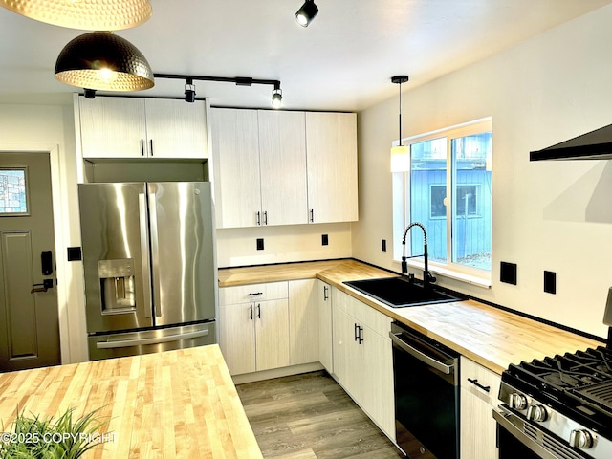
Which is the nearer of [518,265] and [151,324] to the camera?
[518,265]

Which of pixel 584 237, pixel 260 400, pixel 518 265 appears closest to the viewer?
pixel 584 237

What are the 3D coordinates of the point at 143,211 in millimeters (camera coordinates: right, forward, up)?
(-1141, 3031, 125)

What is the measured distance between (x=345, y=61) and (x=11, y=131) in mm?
2663

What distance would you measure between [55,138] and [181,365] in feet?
8.21

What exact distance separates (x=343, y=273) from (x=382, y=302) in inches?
40.4

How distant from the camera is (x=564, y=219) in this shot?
2.03m

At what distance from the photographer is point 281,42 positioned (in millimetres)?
2160

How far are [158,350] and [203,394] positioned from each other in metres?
1.70

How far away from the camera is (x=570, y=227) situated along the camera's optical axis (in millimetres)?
2002

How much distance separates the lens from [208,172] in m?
3.43

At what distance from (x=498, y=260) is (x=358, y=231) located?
74.0 inches

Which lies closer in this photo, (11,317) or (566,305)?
(566,305)

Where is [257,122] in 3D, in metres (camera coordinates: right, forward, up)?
(-0.42, 3.75, 0.93)

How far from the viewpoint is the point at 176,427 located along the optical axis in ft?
4.49

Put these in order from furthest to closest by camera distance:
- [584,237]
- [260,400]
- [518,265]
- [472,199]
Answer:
[260,400]
[472,199]
[518,265]
[584,237]

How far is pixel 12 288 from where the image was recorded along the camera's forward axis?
11.7 feet

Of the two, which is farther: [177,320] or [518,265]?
[177,320]

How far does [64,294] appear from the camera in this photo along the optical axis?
352cm

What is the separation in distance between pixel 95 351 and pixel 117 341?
0.17 metres

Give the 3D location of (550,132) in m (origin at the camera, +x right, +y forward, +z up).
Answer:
(1.18, 2.08, 0.47)

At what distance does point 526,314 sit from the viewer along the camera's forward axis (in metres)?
2.28

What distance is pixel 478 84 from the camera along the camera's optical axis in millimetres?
2545
